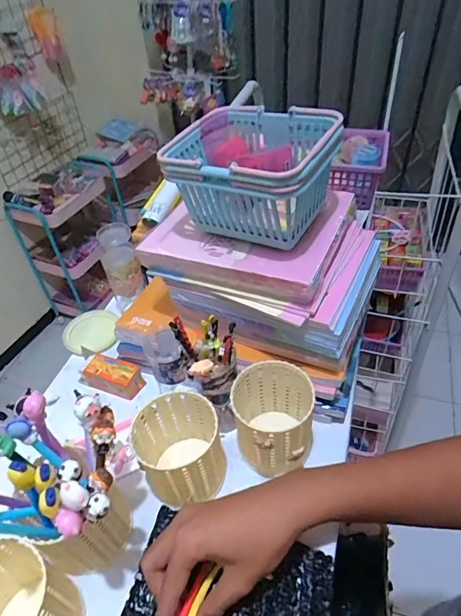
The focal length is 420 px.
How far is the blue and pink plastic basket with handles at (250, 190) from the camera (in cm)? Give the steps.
Opposite edges: (157, 153), (338, 152)
Actual size ≈ 18.9 cm
Size in pixels = √((338 - 157)² + (153 - 152)²) = 181 px
Depth = focal length × actual size / size in pixels = 420 × 18.9 / 181 = 43.9 cm
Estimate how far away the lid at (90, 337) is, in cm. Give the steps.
Opposite edges: (62, 335), (115, 335)
Actual size ≈ 8.1 cm
Size in pixels = 115 - 62 = 53 px
Depth = focal length × actual size / size in pixels = 420 × 8.1 / 53 = 64.2 cm
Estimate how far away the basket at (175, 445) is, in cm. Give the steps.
Opposite edges: (178, 391), (178, 509)
Actual size ≈ 12.5 cm
Size in pixels = 509 - 391 = 118 px
Depth = focal length × actual size / size in pixels = 420 × 12.5 / 118 = 44.5 cm
